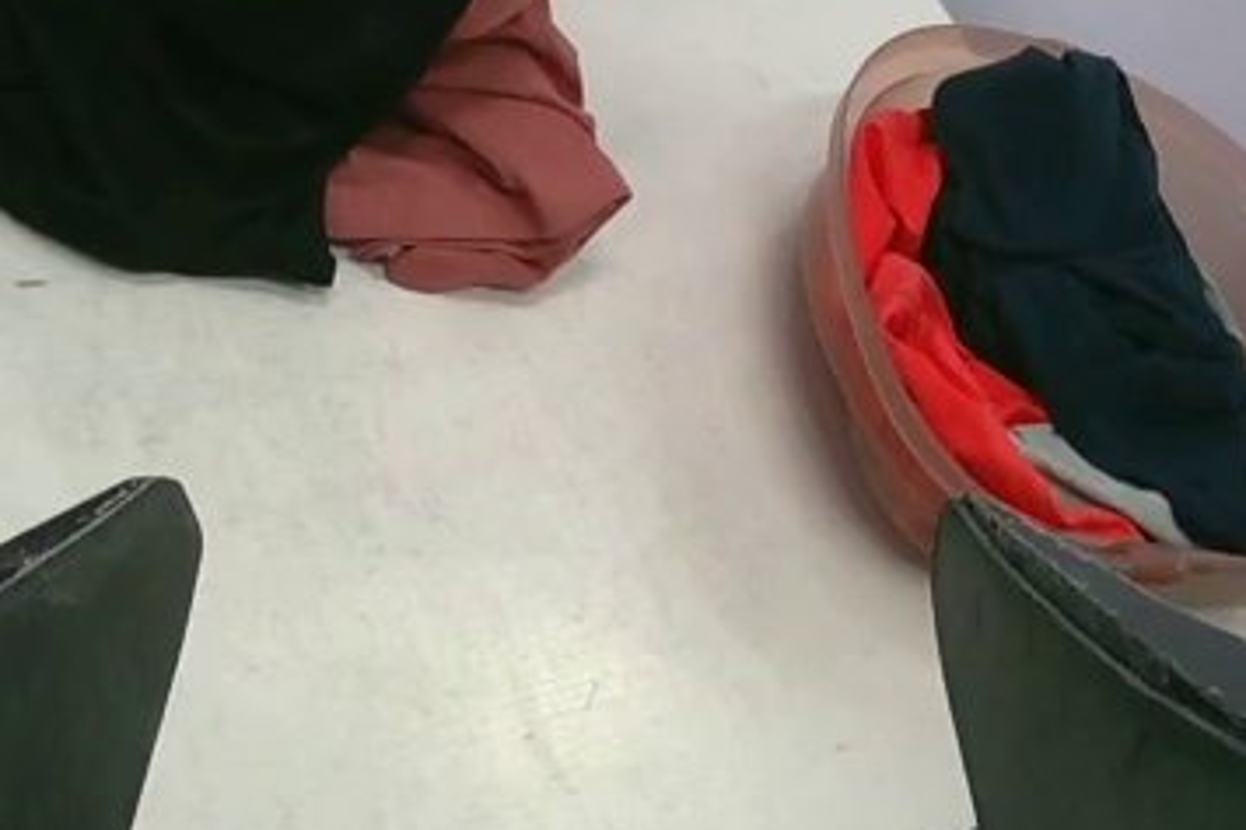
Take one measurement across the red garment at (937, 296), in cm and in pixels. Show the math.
Actual size ~ 22.6 cm
Edges: (857, 141), (1058, 529)
Size in pixels = sqrt((1058 - 857)**2 + (529 - 141)**2) = 437 px
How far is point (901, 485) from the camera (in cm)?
64.9
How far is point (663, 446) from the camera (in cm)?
67.6
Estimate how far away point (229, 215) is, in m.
0.594
